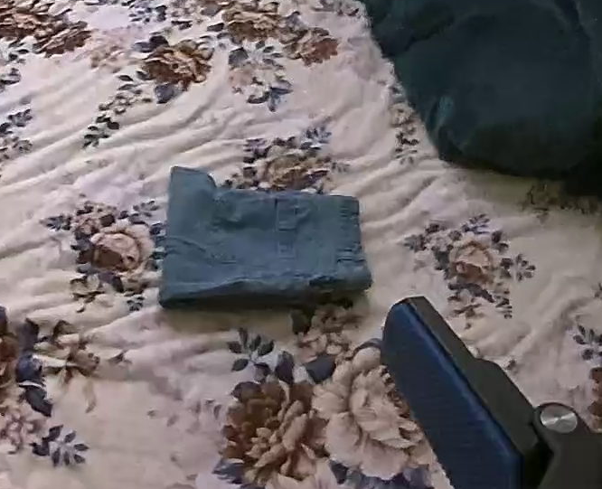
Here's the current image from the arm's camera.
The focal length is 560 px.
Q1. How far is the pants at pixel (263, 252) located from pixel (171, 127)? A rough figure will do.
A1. ~14in

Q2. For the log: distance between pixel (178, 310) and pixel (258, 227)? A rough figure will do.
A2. approx 8in

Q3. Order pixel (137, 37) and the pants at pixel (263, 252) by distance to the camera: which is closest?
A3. The pants at pixel (263, 252) is closer to the camera.

